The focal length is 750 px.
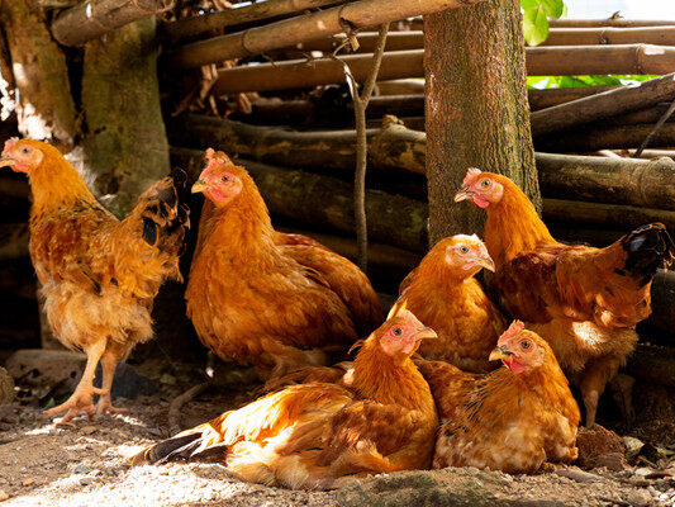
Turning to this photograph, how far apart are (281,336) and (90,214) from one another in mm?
1491

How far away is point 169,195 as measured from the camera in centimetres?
428

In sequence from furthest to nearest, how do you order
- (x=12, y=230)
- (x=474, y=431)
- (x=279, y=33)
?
(x=12, y=230), (x=279, y=33), (x=474, y=431)

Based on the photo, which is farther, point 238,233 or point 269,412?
point 238,233

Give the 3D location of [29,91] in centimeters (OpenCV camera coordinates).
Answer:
(-211, -111, 522)

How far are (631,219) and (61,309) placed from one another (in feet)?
11.6

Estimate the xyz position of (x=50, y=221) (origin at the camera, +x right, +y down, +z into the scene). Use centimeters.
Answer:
(-178, -20, 471)

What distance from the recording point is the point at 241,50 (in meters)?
5.41

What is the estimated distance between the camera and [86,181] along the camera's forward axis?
17.7 ft

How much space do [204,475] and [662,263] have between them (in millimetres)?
2304

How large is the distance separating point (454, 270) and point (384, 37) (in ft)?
4.79

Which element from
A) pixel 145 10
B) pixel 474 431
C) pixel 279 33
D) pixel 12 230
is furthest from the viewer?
pixel 12 230

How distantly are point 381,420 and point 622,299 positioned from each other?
54.0 inches

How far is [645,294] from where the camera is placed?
145 inches

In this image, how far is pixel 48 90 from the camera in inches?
207

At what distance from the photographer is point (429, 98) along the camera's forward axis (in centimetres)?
430

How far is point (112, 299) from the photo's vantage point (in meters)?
4.54

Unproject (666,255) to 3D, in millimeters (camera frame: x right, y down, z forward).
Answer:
(1536, 9, 3466)

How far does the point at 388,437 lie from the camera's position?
11.2 feet

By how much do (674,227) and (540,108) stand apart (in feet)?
4.98

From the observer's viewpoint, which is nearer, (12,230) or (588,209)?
(588,209)

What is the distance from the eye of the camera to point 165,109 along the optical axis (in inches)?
253
